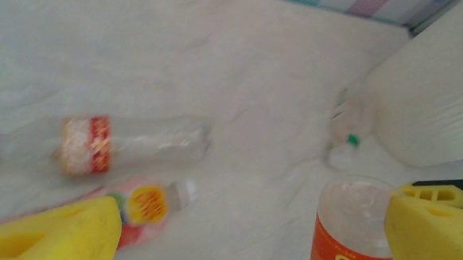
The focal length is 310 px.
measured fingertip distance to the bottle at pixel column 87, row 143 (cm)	27
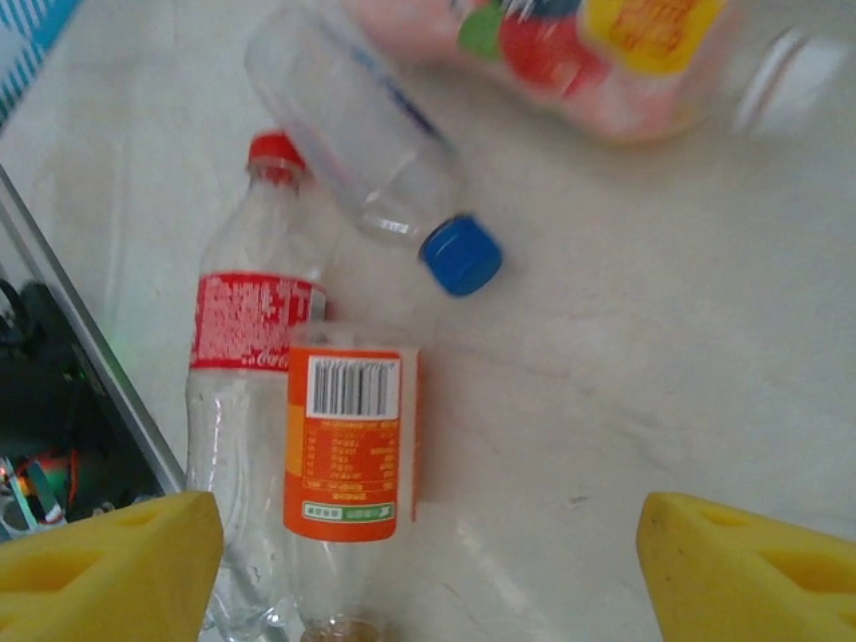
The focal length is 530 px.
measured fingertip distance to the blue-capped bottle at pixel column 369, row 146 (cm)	18
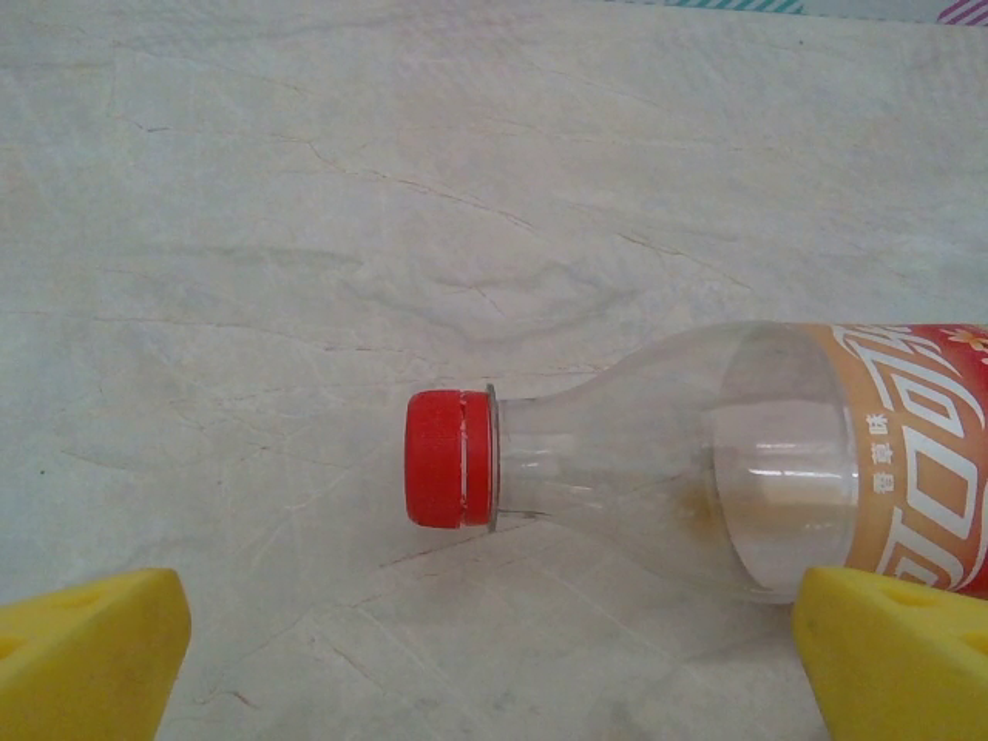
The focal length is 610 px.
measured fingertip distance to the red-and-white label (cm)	9
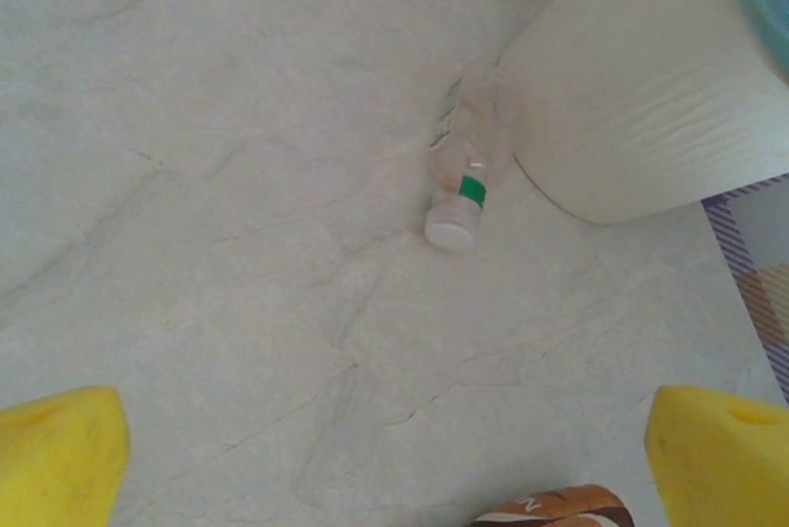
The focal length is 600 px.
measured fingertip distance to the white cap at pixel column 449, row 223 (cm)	36
